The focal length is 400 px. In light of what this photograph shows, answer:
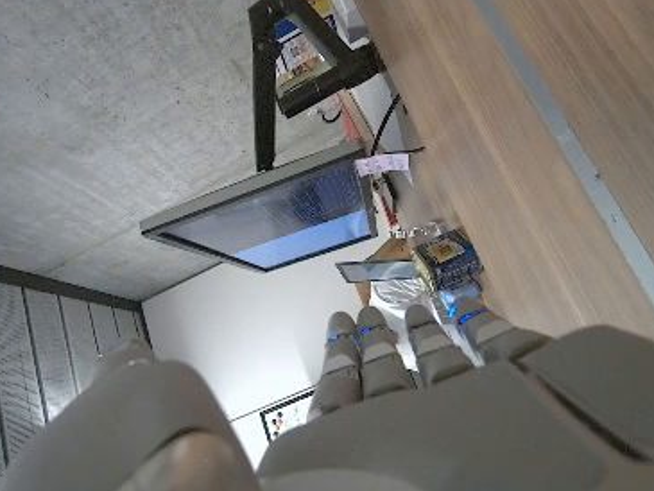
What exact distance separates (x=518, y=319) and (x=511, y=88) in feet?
0.827

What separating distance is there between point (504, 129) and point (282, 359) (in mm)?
2218

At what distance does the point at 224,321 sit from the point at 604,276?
94.60 inches

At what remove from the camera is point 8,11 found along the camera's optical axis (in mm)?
938

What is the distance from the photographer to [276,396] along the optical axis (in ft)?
7.652

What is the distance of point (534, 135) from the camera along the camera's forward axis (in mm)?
300

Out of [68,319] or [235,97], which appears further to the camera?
[68,319]

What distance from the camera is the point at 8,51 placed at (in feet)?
3.302

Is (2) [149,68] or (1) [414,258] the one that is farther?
(2) [149,68]

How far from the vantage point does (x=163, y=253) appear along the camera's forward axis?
2.165 metres

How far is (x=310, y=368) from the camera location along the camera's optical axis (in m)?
2.360

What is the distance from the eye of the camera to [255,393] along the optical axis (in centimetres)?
234.8

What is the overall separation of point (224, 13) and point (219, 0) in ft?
0.140

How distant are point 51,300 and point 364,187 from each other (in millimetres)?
1868

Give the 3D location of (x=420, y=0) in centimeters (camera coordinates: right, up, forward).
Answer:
(8.6, 21.0, 41.2)

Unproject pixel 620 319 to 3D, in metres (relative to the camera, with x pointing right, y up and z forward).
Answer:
(0.192, -0.047, 0.275)

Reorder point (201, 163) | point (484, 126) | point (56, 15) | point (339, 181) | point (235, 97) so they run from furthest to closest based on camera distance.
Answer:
1. point (201, 163)
2. point (235, 97)
3. point (56, 15)
4. point (339, 181)
5. point (484, 126)

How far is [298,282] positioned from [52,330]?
1355mm

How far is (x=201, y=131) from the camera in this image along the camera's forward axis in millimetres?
1547

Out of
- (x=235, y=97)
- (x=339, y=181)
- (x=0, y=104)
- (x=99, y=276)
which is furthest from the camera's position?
(x=99, y=276)

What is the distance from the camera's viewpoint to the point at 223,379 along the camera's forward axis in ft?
7.838

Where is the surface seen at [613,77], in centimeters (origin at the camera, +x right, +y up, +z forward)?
(13.9, 7.3, 21.6)
